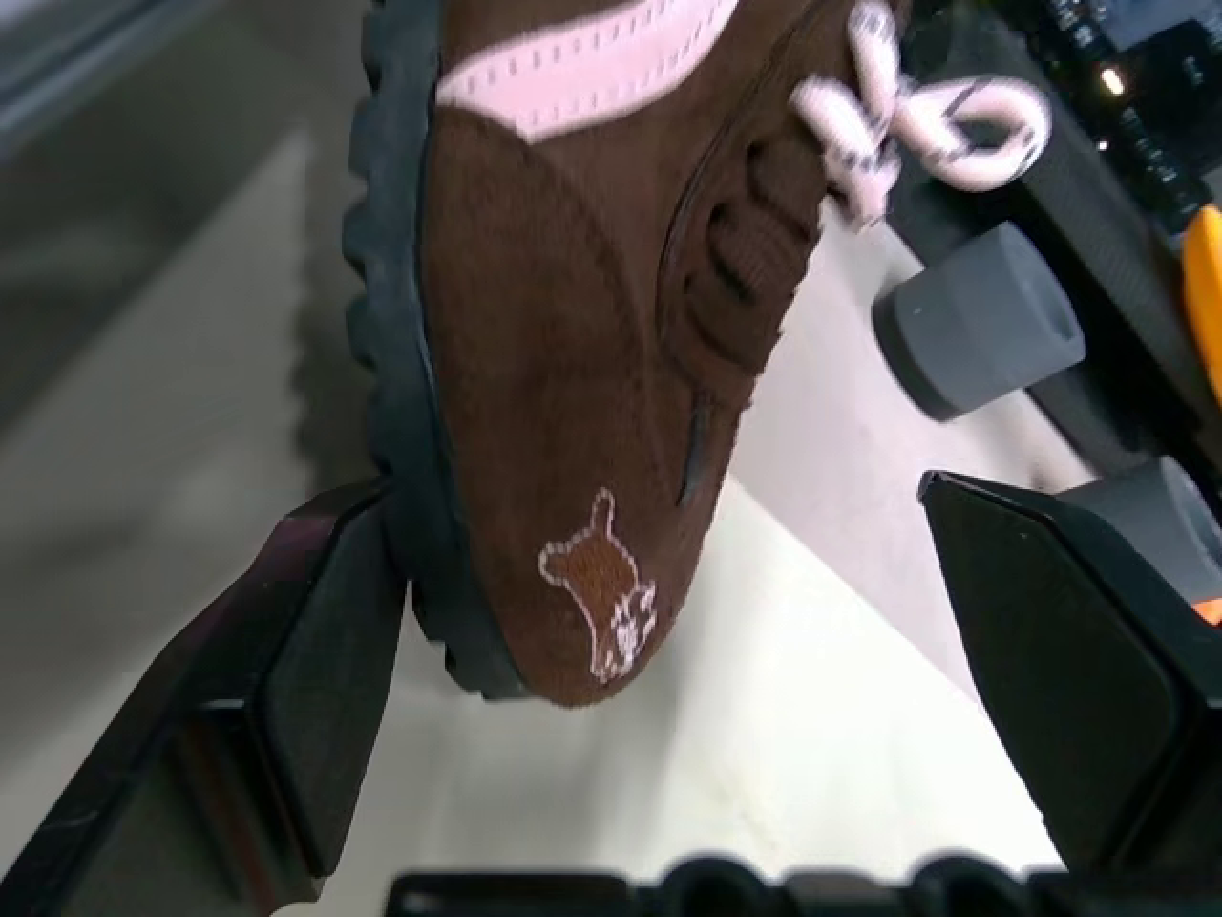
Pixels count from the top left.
Input: Of the two ends of the x-interval covering the shoe and the grey cylinder at (982, 325), which, right or left, is set by the shoe?
Output: Left
Input: In image coordinates where x increases rightward, what sign, negative or positive, does the horizontal displacement from the shoe to the grey cylinder at (982, 325) have?
Output: Positive
